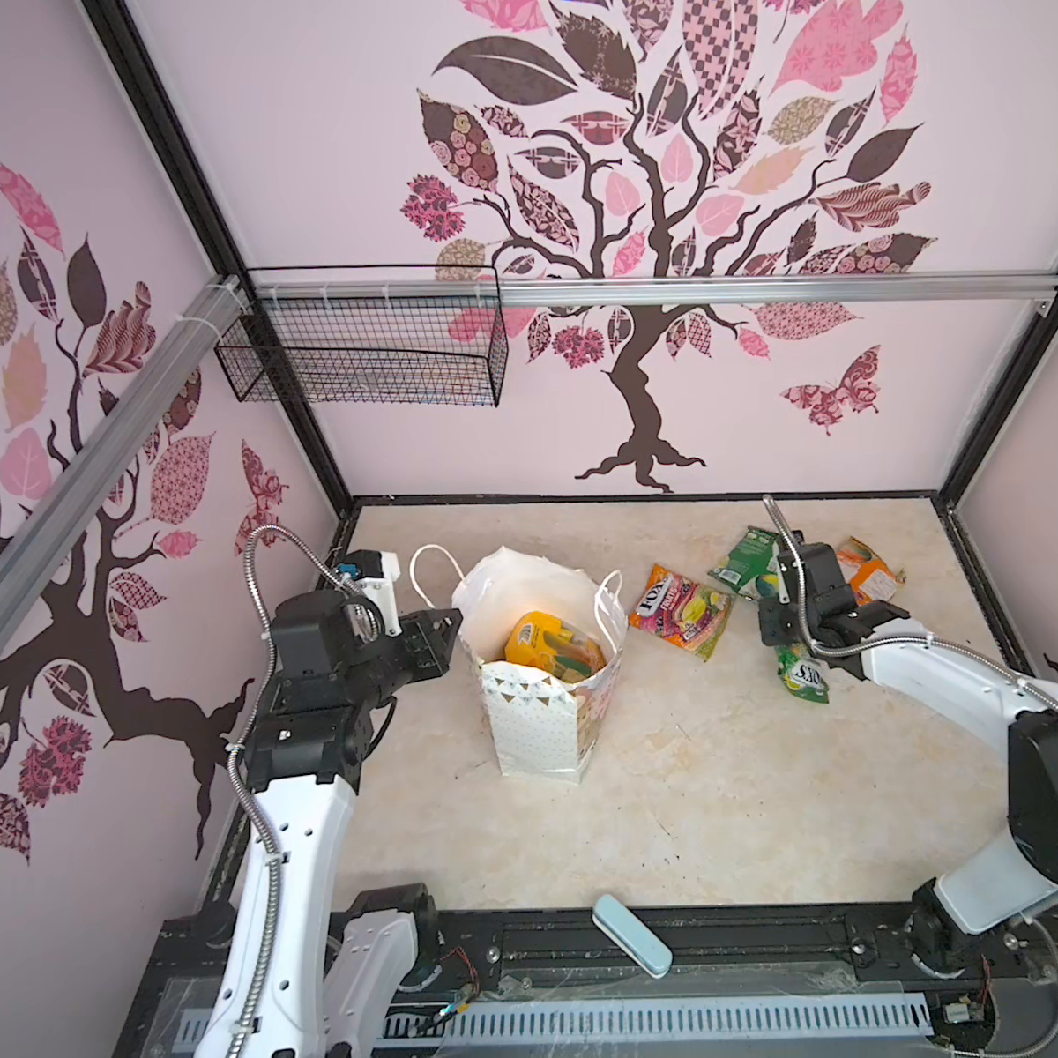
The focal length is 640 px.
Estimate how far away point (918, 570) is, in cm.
111.2
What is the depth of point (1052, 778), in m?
0.453
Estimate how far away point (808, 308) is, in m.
0.999
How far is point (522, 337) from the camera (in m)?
1.024
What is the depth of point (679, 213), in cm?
88.1
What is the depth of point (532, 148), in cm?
81.2
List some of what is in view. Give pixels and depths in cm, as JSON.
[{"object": "black wire basket", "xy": [441, 329], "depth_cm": 95.6}]
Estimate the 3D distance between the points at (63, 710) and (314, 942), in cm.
42.3
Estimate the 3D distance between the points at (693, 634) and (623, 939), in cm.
43.8
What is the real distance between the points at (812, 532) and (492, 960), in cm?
85.6
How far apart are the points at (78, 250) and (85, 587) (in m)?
0.348
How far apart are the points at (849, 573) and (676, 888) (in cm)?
57.3
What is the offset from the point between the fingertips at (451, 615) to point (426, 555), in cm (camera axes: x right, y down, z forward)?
-1.4, -7.1, -5.2
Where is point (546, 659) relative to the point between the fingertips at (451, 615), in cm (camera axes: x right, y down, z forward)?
9.6, 6.9, 12.0
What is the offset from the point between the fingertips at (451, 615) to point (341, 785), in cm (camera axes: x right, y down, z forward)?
-1.8, 10.8, -25.2
